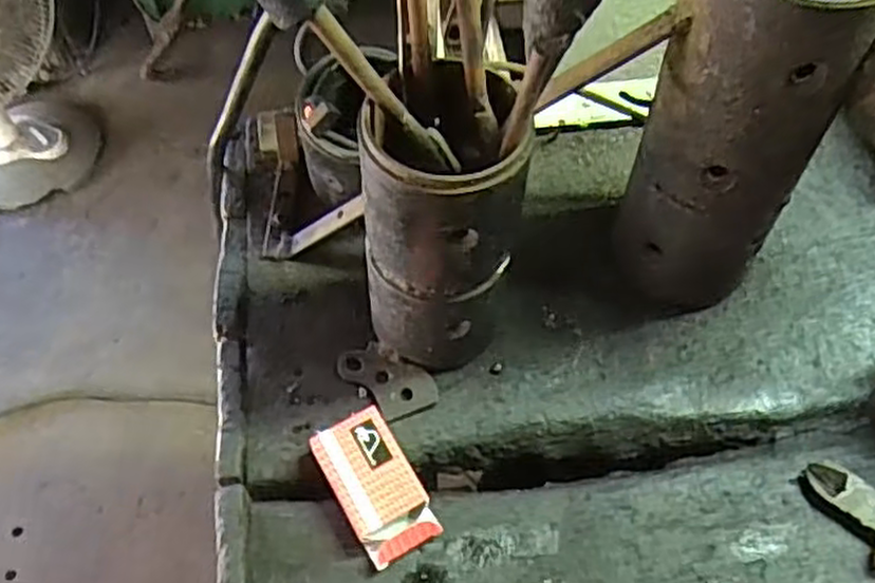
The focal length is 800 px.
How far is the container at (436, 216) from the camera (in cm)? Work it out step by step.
Endpoints: (444, 59), (444, 370)
Physical size ≈ 16.7 cm
Size in the image = 370 - 59 = 311 px
Distance from the camera = focal length × physical size / size in the image = 800 × 16.7 / 311 = 43.0 cm
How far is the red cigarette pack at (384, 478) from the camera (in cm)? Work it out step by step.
Endpoints: (336, 423), (411, 550)
Physical size ≈ 8.1 cm
Size in the image = √((411 - 336)² + (550 - 423)²) = 147 px
Distance from the camera = focal length × physical size / size in the image = 800 × 8.1 / 147 = 44.1 cm
